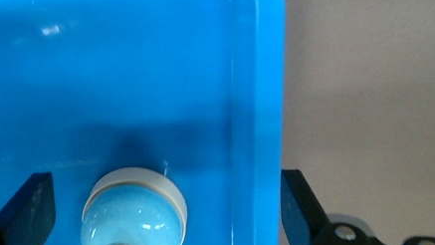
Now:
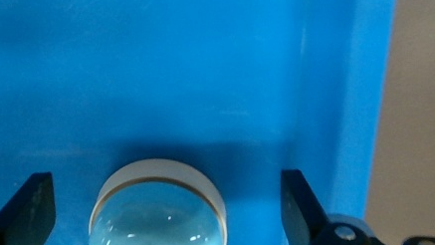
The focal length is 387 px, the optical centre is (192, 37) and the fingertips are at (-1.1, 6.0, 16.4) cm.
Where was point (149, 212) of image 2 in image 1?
[123, 207]
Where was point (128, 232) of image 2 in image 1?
[108, 222]
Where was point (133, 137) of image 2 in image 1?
[112, 152]
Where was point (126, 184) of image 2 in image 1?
[107, 187]
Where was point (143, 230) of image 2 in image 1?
[119, 221]
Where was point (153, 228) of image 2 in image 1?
[126, 219]
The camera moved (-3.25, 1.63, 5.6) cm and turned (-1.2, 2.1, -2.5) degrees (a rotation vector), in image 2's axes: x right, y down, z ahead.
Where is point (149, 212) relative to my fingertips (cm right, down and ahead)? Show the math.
In image 1: (123, 207)
Lens distortion: small
With the camera's turn undone = (123, 207) rotated by (1.2, -2.1, 2.5) degrees = (102, 195)
Disparity in x = 102 − 149 = -47 px
Pixels from centre = 102 − 192 = -90 px
Depth = (focal length × move right − pixels from centre × move ahead) ÷ disparity = (387 × (-3.25) − (-90) × 5.6) ÷ (-47) = (-1257.75 − (-504)) ÷ (-47) = -753.75 ÷ (-47) = 16.0 cm
Right of the camera = (x − centre x) × depth ÷ focal length = (149 − 192) × 16.0 ÷ 387 = -1.8 cm
Down from the camera = (y − centre y) × depth ÷ focal length = (212 − 37) × 16.0 ÷ 387 = 7.2 cm
From the fingertips = (right, down, depth) − fingertips = (-1.8, 7.2, 16.0) − (-1.1, 6.0, 16.4) = (-0.7, 1.2, -0.4) cm
Is that point where the fingertips would close? maybe
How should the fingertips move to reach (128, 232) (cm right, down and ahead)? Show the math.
In image 1: (108, 222)
Lens distortion: small
With the camera's turn undone = (108, 222) rotated by (1.2, -2.1, 2.5) degrees = (86, 210)
Disparity in x = 86 − 128 = -42 px
Pixels from centre = 86 − 192 = -106 px
Depth = (focal length × move right − pixels from centre × move ahead) ÷ disparity = (387 × (-3.25) − (-106) × 5.6) ÷ (-42) = (-1257.75 − (-593.6)) ÷ (-42) = -664.15 ÷ (-42) = 15.8 cm
Right of the camera = (x − centre x) × depth ÷ focal length = (128 − 192) × 15.8 ÷ 387 = -2.6 cm
Down from the camera = (y − centre y) × depth ÷ focal length = (232 − 37) × 15.8 ÷ 387 = 8.0 cm
From the fingertips = (right, down, depth) − fingertips = (-2.6, 8.0, 15.8) − (-1.1, 6.0, 16.4) = (-1.5, 2.0, -0.6) cm
Is that point where the fingertips would close? no
